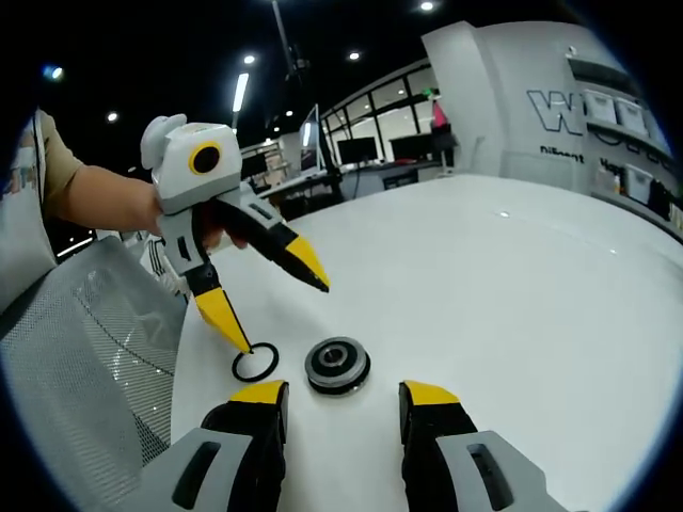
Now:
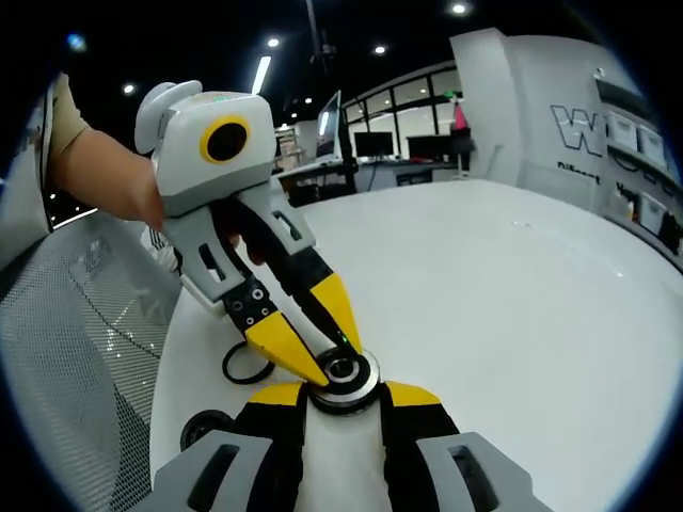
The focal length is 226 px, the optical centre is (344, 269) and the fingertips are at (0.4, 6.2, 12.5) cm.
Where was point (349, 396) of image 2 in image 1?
[341, 377]
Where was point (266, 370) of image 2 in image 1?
[270, 368]
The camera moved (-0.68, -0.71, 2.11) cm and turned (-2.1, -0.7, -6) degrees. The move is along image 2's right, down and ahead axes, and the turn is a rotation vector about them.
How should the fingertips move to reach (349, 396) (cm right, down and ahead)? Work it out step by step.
In image 1: (341, 377)
Lens distortion: too large to triangulate
Depth ≈ 10.4 cm
Right of the camera ≈ 0.3 cm
Down from the camera ≈ 6.6 cm
Offset = (right, down, depth) - fingertips = (0.3, 6.6, 10.4) - (0.4, 6.2, 12.5) = (-0.1, 0.4, -2.1) cm
Between the fingers? yes
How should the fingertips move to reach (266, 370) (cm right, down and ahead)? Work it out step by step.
In image 1: (270, 368)
Lens distortion: too large to triangulate
Depth ≈ 14.1 cm
Right of the camera ≈ -5.5 cm
Down from the camera ≈ 7.1 cm
Offset = (right, down, depth) - fingertips = (-5.5, 7.1, 14.1) - (0.4, 6.2, 12.5) = (-5.9, 0.9, 1.6) cm
Between the fingers? no
